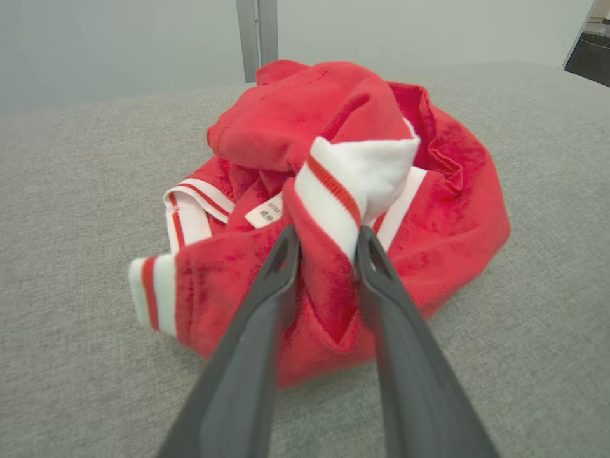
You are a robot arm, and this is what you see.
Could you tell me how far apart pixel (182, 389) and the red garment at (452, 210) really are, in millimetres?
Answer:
About 154 mm
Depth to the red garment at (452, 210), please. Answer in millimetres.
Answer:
About 161 mm
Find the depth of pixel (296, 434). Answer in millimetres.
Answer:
About 127 mm
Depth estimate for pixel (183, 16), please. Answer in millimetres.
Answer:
About 547 mm
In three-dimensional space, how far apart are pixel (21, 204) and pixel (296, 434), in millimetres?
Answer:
About 221 mm
